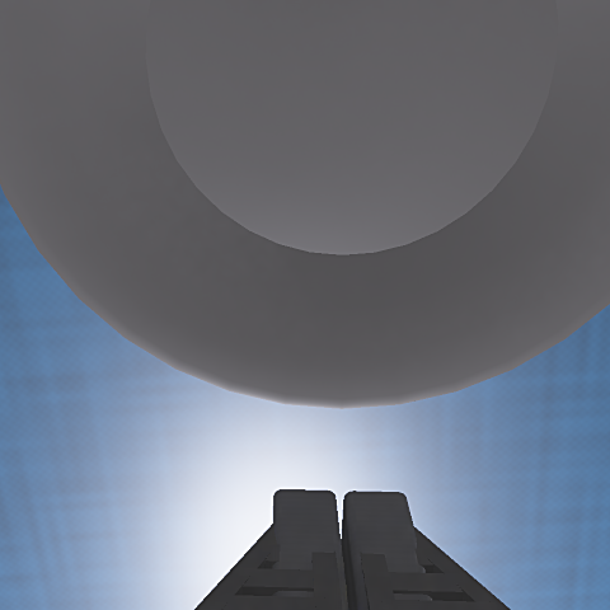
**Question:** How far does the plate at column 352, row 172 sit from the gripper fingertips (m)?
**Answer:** 0.099

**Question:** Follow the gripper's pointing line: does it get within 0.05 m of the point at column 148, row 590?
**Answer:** no

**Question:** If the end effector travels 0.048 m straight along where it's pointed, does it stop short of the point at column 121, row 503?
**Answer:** yes

